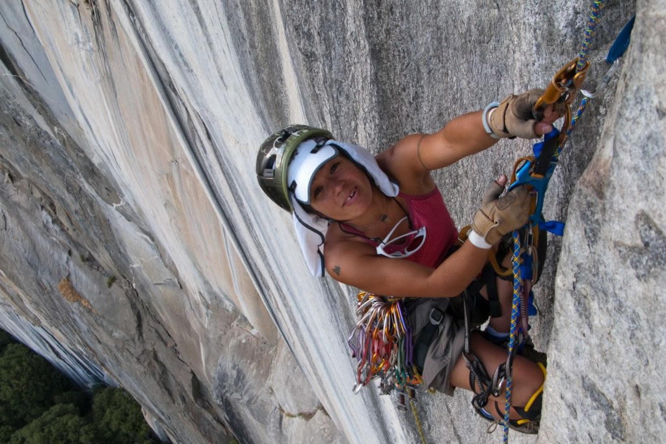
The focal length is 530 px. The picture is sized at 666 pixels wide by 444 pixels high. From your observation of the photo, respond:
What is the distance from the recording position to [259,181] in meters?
1.61

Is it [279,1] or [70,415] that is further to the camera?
[70,415]

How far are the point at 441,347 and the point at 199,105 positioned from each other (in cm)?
211

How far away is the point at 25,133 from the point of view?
16.9 feet

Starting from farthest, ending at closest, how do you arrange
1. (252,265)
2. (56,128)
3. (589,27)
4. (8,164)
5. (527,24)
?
1. (8,164)
2. (56,128)
3. (252,265)
4. (527,24)
5. (589,27)

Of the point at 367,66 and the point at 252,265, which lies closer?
the point at 367,66

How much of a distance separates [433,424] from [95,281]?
5722 millimetres

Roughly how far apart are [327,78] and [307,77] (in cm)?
10

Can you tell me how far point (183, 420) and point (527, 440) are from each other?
6898 millimetres

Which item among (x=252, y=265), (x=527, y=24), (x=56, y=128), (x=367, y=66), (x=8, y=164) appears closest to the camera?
(x=527, y=24)

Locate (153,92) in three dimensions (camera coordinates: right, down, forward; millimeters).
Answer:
(-1233, -889, 3633)

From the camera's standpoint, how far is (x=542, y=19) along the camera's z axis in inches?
55.6

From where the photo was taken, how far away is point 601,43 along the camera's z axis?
4.27ft

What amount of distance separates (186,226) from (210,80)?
2075 mm

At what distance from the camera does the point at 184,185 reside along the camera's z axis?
422cm

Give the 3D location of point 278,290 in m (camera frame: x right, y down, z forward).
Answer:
(-0.39, 0.48, 3.78)

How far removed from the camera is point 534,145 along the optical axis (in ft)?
4.15

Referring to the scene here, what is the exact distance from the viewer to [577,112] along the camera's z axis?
123cm

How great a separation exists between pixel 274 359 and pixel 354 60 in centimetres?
418

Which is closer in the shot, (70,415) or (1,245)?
(1,245)

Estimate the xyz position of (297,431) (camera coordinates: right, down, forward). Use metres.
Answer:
(-0.36, 2.14, 5.42)

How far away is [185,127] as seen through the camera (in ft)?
11.6

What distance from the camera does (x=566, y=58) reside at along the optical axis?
4.60 ft
